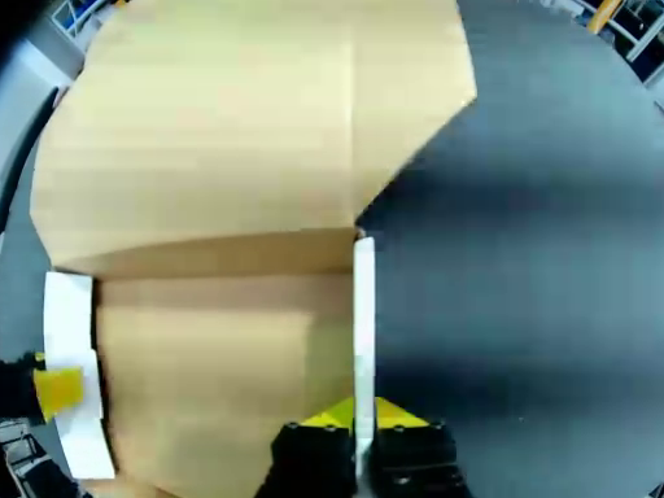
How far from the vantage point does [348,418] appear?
76mm

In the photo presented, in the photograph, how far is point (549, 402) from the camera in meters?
0.087

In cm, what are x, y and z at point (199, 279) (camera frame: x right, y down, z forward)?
(-6.5, 1.3, 12.2)

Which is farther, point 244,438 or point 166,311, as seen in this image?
point 166,311

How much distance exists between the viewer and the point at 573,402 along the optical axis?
83 millimetres

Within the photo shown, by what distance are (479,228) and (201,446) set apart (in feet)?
0.584

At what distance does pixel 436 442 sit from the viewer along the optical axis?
5.8 cm

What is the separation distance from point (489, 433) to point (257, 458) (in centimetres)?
11.2

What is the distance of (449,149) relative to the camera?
12.8 cm

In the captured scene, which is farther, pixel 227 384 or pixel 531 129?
pixel 531 129

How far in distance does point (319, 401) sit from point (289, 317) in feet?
0.125

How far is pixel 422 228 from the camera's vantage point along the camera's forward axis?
0.388 feet

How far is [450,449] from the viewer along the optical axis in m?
0.055

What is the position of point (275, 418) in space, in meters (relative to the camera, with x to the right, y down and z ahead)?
(-0.027, 0.073, 0.101)

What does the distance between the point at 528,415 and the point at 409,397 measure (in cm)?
6.6

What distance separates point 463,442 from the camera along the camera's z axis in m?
0.090

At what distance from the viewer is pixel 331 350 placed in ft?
0.346

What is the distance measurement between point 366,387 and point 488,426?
0.076 m

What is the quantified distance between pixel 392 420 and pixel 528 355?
0.258ft

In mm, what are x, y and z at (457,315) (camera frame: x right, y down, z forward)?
(54, 28, 106)
